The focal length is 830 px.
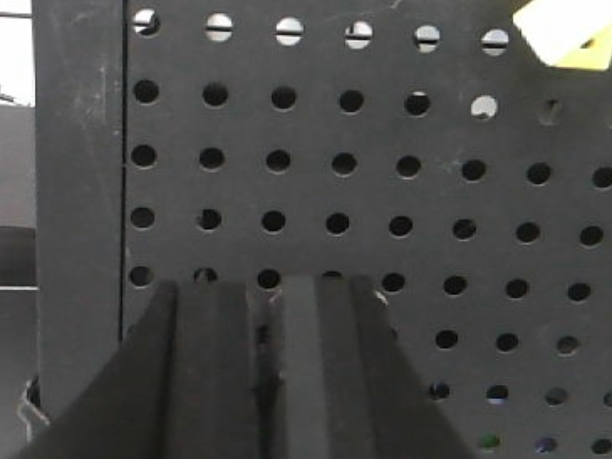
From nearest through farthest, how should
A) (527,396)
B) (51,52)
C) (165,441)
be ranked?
1. (165,441)
2. (51,52)
3. (527,396)

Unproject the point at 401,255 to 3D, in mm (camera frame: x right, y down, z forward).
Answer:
(24, 6, 210)

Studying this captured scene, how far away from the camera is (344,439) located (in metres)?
0.081

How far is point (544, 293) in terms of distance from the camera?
0.218 meters

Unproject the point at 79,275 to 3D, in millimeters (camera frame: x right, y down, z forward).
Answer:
(-55, 11, 202)

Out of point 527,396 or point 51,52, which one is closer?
point 51,52

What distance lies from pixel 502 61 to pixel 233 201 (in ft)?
0.232

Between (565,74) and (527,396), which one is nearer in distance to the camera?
(565,74)

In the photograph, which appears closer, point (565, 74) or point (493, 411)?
point (565, 74)

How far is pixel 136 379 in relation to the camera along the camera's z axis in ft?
0.289

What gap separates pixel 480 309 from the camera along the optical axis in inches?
8.59

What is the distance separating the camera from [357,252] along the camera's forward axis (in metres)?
0.208

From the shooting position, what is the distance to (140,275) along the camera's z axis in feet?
0.680

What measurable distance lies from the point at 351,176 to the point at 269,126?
0.024m

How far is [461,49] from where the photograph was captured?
0.187m

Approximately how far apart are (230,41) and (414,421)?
117mm

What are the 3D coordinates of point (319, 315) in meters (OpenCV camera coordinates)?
(0.002, 0.010, 0.101)

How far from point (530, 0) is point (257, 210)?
79 millimetres

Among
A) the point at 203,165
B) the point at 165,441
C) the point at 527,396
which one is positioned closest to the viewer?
the point at 165,441

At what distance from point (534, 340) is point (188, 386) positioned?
153 millimetres

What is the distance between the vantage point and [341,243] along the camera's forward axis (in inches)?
8.13

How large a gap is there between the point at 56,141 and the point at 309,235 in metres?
0.065

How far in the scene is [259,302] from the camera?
0.116 meters
